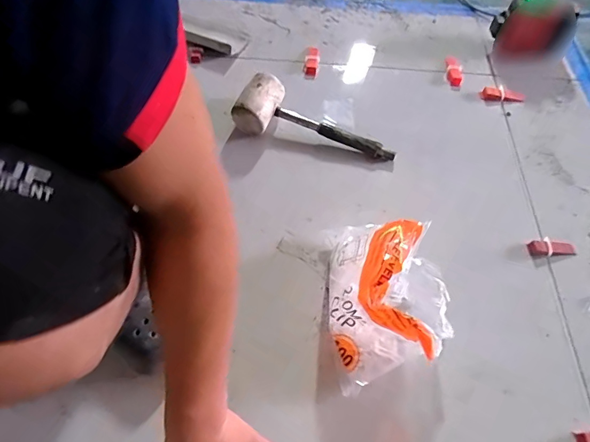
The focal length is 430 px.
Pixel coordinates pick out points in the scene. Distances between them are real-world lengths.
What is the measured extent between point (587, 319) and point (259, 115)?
0.58 m

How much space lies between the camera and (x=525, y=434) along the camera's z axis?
0.50 meters

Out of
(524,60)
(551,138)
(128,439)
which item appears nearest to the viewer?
(128,439)

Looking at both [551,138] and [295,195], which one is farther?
[551,138]

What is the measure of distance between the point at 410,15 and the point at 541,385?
0.81 meters

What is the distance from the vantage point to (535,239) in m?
0.66

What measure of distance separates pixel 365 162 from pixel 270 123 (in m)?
0.18

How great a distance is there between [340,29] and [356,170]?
1.290ft

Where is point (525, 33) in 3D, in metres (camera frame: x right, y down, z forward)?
(0.471, -0.383, 0.869)

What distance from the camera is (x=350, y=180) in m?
0.71

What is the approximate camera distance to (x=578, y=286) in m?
0.63

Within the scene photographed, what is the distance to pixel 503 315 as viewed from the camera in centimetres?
60.3

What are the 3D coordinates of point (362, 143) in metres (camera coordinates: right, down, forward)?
(0.117, -0.134, 0.740)

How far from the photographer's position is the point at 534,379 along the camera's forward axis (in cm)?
54.7

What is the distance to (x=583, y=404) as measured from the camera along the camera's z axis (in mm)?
536

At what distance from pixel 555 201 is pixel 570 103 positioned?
254 mm

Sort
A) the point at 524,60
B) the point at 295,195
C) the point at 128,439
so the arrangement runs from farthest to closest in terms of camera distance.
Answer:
the point at 524,60 > the point at 295,195 > the point at 128,439

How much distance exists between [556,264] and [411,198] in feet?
0.77

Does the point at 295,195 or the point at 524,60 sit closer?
the point at 295,195

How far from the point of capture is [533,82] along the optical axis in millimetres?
844

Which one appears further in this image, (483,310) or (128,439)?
(483,310)

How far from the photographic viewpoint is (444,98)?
84.8 centimetres

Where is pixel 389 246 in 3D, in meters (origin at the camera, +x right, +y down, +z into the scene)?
(0.115, 0.032, 0.518)
